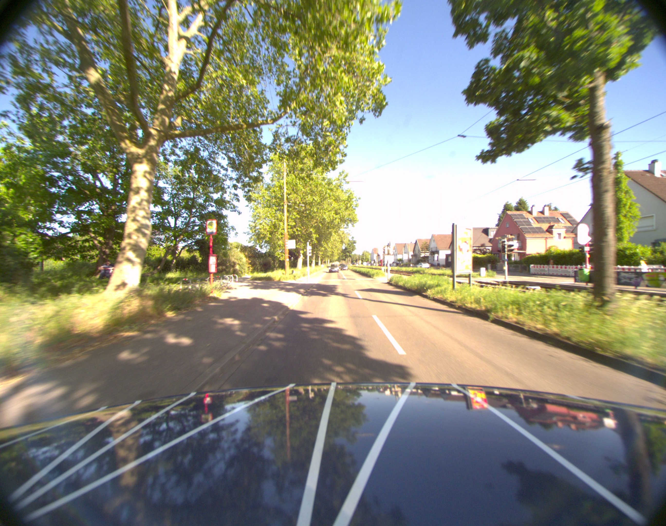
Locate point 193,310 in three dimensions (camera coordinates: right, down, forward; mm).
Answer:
(-4550, 1452, 7562)

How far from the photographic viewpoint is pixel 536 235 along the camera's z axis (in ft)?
123

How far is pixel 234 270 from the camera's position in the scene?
22849mm

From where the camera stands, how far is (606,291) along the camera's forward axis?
449cm

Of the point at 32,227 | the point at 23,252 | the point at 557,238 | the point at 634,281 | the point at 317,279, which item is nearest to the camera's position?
the point at 23,252

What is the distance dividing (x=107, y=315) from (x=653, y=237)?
39690mm

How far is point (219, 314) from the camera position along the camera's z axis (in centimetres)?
732

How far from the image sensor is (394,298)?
37.8 feet

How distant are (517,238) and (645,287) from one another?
33367mm

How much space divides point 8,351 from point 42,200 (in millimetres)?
14636

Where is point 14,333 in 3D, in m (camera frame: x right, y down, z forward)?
(-4.98, 1.06, 3.64)

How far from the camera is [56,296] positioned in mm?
8463

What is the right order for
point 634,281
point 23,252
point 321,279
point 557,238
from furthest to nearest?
point 557,238 > point 321,279 > point 634,281 > point 23,252

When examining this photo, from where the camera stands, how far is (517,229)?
39344 mm

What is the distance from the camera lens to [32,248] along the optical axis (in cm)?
868

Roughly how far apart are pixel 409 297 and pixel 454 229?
4.02m

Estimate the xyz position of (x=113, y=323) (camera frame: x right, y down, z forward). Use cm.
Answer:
(-433, 114, 459)

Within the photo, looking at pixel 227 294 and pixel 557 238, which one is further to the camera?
pixel 557 238

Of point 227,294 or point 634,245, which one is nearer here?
point 227,294

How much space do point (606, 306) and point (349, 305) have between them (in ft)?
22.9

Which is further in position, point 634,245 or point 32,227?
point 634,245

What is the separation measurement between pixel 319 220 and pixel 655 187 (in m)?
35.2

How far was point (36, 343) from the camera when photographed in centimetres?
388
